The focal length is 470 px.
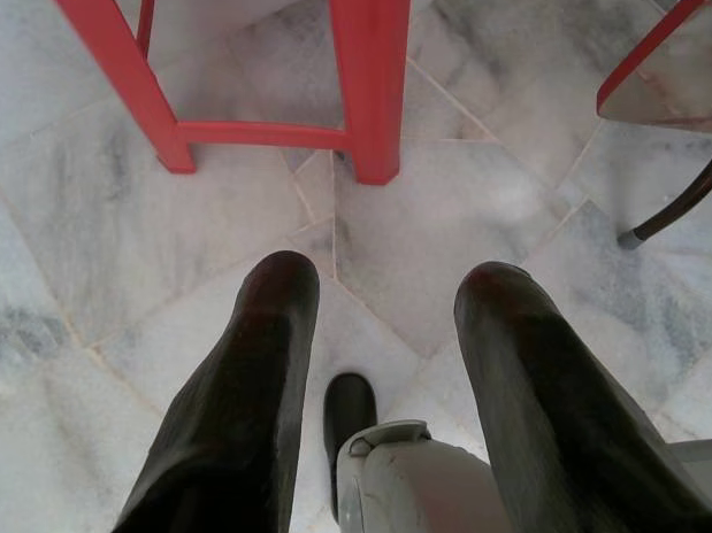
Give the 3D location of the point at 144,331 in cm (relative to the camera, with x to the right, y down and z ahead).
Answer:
(-28.9, 8.9, 63.8)

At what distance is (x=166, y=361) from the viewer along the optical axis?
634 millimetres

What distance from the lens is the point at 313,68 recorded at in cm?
68.7

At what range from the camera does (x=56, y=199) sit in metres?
0.659

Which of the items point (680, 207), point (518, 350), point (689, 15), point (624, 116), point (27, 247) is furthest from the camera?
point (27, 247)

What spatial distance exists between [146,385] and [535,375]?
0.657m

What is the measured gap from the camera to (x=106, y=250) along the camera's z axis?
651mm

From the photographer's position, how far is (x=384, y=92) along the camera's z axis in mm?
446

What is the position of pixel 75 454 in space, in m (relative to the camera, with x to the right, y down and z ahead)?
(-0.373, 0.250, 0.619)

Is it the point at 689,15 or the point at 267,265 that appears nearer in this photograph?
the point at 267,265

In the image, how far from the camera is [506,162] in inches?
26.92

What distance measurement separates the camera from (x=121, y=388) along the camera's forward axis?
0.629 metres

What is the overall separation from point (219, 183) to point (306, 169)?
0.125 metres

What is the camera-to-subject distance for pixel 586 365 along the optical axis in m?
0.068

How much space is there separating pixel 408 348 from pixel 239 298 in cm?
57.3

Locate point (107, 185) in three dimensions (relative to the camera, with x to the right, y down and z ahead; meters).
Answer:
(-0.352, -0.115, 0.662)

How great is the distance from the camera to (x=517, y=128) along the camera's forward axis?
69.1cm

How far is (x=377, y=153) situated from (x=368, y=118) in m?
0.082

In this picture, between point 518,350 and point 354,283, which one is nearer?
point 518,350

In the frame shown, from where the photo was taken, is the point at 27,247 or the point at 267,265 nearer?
the point at 267,265

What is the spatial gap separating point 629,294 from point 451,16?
0.490 m

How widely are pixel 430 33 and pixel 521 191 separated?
27.6cm

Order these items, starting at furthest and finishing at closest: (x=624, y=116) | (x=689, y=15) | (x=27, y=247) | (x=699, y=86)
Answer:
1. (x=27, y=247)
2. (x=624, y=116)
3. (x=699, y=86)
4. (x=689, y=15)
